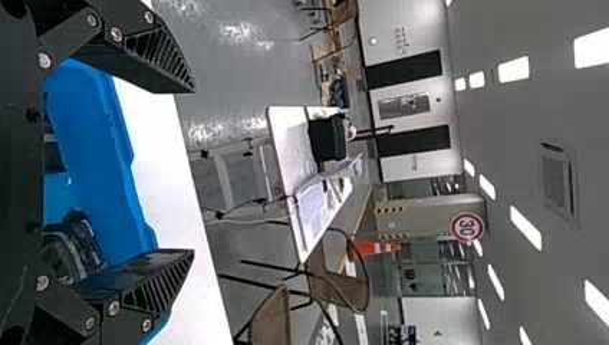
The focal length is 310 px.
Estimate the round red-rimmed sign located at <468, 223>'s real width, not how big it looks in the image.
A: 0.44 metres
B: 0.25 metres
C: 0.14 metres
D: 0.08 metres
A
